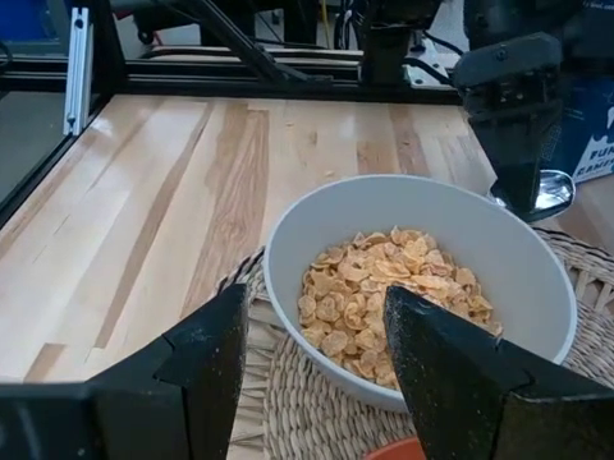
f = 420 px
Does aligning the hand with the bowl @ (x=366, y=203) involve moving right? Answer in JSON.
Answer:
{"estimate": true}
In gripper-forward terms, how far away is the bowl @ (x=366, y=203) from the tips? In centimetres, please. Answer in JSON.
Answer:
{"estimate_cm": 20.2}
